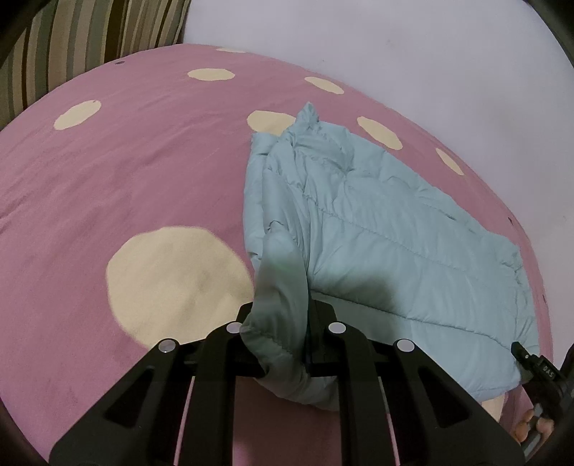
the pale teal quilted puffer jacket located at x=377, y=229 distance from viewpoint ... 7.2 in
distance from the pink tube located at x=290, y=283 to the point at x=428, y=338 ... Not in frame
